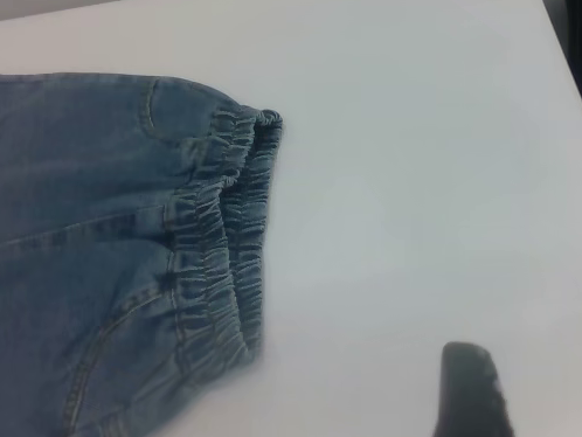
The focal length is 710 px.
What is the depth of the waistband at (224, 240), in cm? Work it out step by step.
True size ≈ 7.1 cm
Opposite edges: (170, 236), (260, 244)
Apparent size = sqrt((260 - 170)^2 + (244 - 236)^2) = 90 px
Distance from the camera = focal length * true size / apparent size = 710 * 7.1 / 90 = 56.0 cm
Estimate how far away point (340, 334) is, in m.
0.474
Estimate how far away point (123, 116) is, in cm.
61.2
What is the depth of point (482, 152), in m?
0.541
